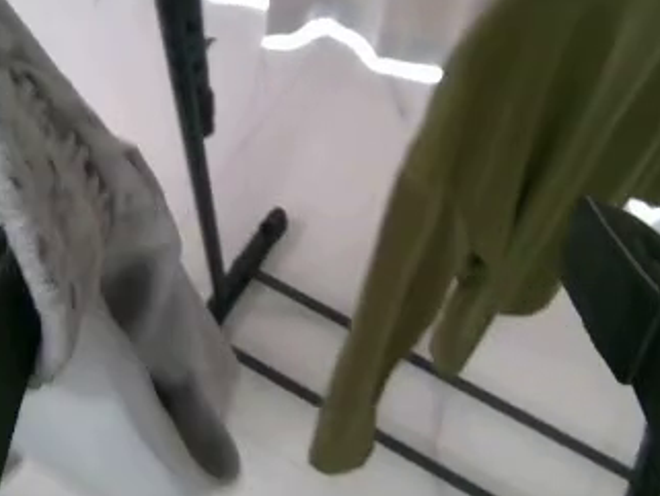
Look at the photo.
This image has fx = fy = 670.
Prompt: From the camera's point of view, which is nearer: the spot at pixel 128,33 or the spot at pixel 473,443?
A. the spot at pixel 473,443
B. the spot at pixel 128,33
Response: A

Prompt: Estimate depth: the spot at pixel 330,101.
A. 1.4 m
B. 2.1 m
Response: A

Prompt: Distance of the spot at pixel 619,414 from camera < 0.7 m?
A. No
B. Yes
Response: A

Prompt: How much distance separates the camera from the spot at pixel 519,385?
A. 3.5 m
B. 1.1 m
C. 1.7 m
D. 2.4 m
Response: B

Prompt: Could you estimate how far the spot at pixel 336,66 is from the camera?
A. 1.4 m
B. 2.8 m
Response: A

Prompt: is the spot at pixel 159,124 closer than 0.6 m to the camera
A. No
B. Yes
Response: A

